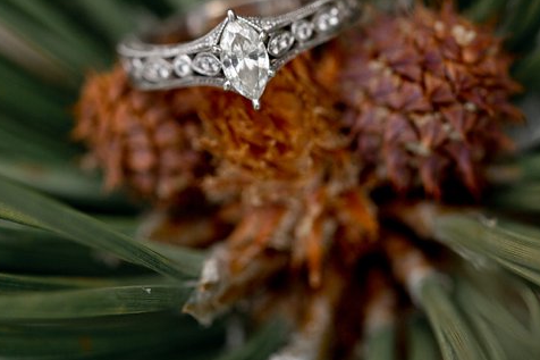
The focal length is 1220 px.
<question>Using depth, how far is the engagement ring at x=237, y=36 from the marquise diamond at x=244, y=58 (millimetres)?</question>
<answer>2 millimetres</answer>
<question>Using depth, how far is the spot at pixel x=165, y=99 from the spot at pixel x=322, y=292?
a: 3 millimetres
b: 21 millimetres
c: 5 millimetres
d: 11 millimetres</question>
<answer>b: 21 millimetres</answer>
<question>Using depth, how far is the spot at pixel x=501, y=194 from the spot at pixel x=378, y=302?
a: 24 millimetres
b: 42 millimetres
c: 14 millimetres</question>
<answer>c: 14 millimetres</answer>
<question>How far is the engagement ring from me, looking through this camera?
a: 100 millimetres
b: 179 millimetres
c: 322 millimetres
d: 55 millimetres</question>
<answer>a: 100 millimetres</answer>
